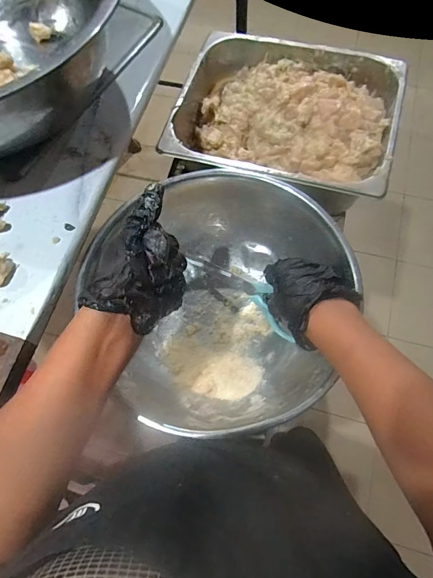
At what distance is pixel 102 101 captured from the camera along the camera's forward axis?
48.2 cm

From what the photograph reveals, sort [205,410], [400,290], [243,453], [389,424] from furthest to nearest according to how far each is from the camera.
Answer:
[400,290]
[205,410]
[243,453]
[389,424]

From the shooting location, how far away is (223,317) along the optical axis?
514 millimetres

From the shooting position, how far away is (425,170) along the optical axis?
57.61 inches

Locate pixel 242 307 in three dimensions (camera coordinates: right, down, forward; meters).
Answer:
(0.037, 0.027, 0.517)

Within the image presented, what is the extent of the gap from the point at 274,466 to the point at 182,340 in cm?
23.8

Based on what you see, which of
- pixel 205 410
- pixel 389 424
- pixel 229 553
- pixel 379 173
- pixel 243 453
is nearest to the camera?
pixel 229 553

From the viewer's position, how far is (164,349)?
19.44 inches

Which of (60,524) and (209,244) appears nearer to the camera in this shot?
(60,524)

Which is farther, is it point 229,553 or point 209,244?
point 209,244

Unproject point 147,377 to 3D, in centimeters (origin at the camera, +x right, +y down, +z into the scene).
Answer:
(-8.8, 11.3, 46.2)

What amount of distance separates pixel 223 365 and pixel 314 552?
29.0cm

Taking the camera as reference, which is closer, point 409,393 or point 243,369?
point 409,393

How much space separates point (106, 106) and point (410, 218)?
4.001 feet

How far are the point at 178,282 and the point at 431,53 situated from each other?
1863 millimetres

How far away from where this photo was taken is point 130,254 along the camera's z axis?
31.2cm

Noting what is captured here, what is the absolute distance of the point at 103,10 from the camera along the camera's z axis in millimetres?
362

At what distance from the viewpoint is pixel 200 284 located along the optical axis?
54.5cm

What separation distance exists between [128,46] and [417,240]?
3.815ft

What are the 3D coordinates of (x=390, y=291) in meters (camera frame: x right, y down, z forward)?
(0.608, 0.007, 1.266)

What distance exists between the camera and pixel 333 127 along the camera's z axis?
507mm

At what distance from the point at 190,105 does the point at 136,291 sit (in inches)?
15.90

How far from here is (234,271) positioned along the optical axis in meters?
0.53
